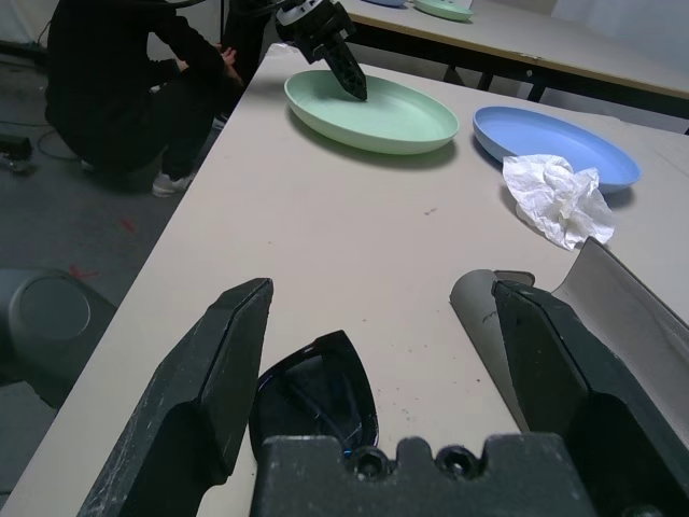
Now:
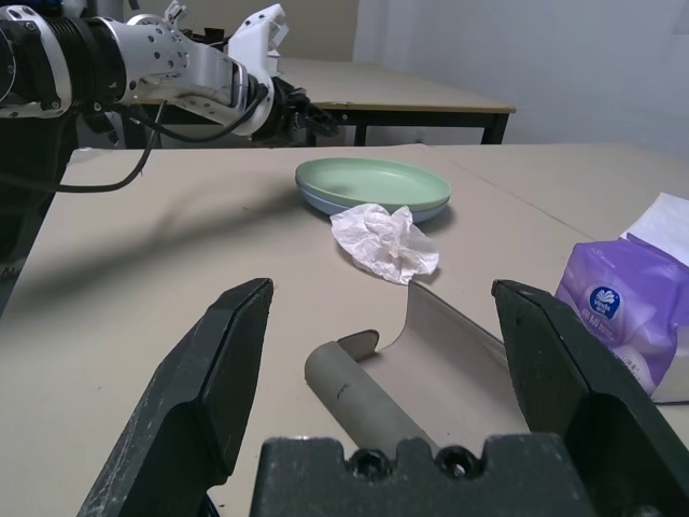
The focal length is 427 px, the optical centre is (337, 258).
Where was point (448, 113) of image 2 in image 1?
[653, 94]
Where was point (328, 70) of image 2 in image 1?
[523, 20]
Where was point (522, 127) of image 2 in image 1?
out of view
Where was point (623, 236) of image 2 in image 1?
out of view
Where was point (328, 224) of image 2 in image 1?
[497, 168]
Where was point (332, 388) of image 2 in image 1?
[479, 312]
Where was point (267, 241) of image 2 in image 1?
[431, 168]
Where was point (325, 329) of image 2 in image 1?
[474, 263]
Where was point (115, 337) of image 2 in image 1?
[285, 208]
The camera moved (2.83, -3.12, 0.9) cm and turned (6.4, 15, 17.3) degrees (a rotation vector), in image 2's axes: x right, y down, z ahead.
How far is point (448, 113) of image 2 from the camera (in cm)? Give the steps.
In image 1: (653, 94)
Lens distortion: small
Corrected for the turn = (653, 94) rotated by (-6.4, -15, -17.3) degrees = (454, 106)
Parallax in y = 106 - 113 = -7 px, too small to triangulate
Estimated depth ≈ 132.9 cm
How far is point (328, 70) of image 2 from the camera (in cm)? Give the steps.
In image 1: (523, 20)
Lens distortion: small
Corrected for the turn = (523, 20) rotated by (-6.4, -15, -17.3) degrees = (334, 66)
Parallax in x = 334 - 328 = 6 px, too small to triangulate
Estimated depth ≈ 182.9 cm
